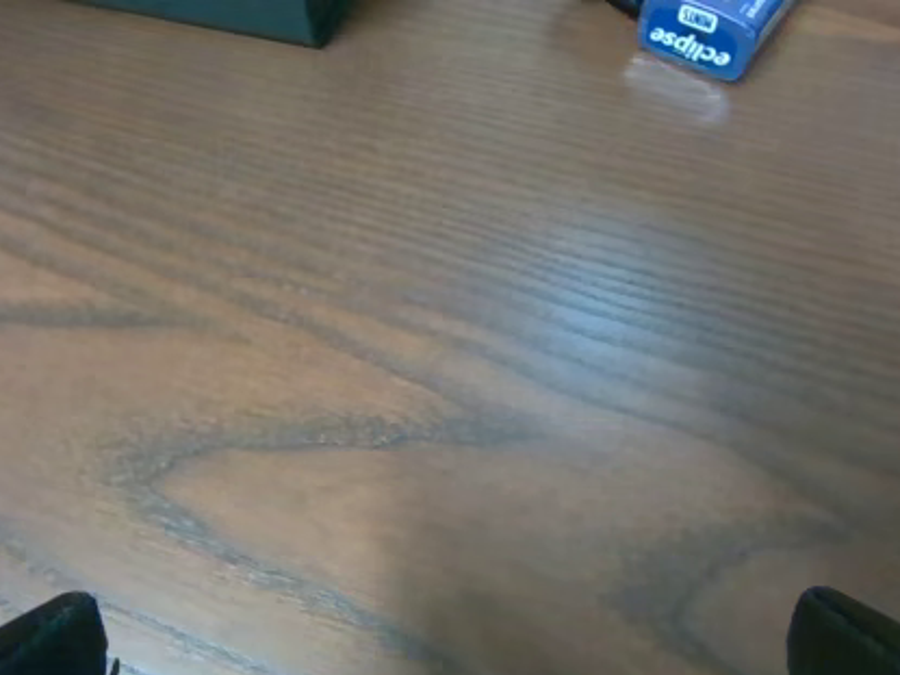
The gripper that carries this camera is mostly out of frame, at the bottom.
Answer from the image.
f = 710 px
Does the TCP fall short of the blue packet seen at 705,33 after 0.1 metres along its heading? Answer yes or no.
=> yes
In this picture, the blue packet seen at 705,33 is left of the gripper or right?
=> right
